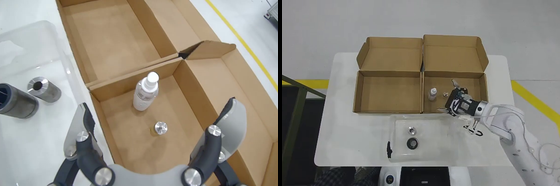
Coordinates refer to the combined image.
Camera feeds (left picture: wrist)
Question: How wide must the gripper open to fit around the bright metal sleeve near column 44, row 89 (centimeters)? Reply in plain English.
Answer: I'd estimate 3.8 centimeters.

Question: For this image, determine the depth of the bright metal sleeve near column 44, row 89. [centimeters] Reply in plain English.
Answer: 21.6 centimeters, roughly.

